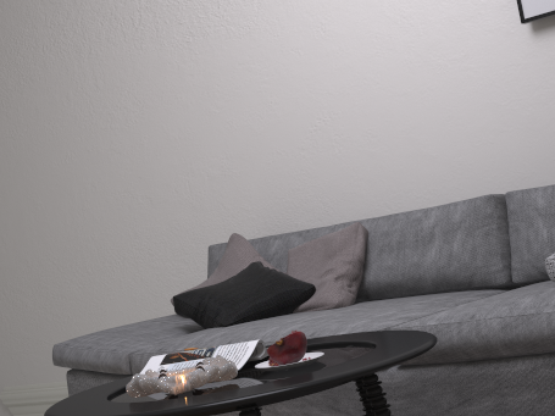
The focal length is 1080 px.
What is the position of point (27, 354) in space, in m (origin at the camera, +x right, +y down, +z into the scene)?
(-1.39, 0.81, 6.10)

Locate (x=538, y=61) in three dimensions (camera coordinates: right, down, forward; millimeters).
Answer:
(970, -544, 3968)

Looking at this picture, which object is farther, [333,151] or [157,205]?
[157,205]

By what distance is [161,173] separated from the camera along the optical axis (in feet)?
17.4

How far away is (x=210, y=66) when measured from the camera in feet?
16.5

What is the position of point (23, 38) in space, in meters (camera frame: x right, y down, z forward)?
(-1.38, -0.92, 5.87)

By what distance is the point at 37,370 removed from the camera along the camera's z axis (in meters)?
6.05

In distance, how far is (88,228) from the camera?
5.67 meters

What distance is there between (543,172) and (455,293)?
612 mm

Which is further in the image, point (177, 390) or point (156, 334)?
point (156, 334)

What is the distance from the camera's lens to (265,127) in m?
4.84

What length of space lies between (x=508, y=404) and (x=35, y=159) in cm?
365

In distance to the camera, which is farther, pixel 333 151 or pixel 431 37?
pixel 333 151

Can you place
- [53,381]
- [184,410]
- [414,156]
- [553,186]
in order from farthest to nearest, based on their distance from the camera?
[53,381]
[414,156]
[553,186]
[184,410]

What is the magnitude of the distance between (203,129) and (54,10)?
1224 millimetres

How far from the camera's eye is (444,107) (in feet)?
13.9

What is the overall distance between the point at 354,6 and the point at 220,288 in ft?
4.35

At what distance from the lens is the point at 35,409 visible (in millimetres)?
6056

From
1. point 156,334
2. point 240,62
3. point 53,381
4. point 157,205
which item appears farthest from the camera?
point 53,381

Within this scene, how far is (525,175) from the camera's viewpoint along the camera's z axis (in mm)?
4052

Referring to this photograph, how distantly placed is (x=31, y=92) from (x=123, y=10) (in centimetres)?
85

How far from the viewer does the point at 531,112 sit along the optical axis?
4.01 m

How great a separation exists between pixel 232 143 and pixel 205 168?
0.69 ft
